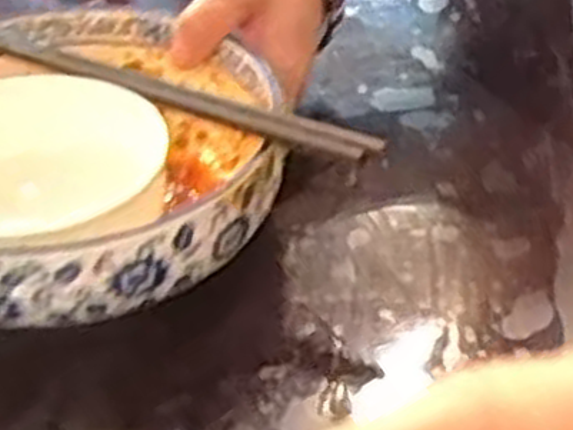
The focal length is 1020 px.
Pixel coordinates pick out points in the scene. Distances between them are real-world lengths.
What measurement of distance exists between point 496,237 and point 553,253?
30 mm

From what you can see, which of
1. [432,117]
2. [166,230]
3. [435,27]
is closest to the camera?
[166,230]

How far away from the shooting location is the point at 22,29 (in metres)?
0.543

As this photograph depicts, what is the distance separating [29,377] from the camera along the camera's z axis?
443 mm

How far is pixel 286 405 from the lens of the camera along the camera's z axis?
0.421 meters

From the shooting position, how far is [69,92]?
0.480 meters

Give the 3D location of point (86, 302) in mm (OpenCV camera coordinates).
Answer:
(-77, 35, 418)

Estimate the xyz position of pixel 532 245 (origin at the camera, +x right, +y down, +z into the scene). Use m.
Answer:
(0.119, 0.014, 0.485)

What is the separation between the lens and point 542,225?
49.4 centimetres

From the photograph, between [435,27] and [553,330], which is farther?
[435,27]

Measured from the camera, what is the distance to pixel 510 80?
0.598 m

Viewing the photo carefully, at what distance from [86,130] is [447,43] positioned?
25.8 cm

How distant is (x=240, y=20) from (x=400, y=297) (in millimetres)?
162

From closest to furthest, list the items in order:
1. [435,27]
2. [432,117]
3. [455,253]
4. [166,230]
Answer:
[166,230], [455,253], [432,117], [435,27]

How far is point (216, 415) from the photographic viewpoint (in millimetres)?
423

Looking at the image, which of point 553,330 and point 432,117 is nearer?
point 553,330

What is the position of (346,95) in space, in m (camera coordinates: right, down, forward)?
(0.036, -0.068, 0.595)

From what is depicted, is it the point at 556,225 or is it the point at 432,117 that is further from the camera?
the point at 432,117

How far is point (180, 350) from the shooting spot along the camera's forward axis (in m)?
0.458

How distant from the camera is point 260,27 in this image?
53.1 centimetres

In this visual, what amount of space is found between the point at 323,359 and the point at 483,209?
12.7cm

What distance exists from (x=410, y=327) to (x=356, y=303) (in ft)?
0.098

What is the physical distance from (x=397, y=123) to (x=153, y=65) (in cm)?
13.2
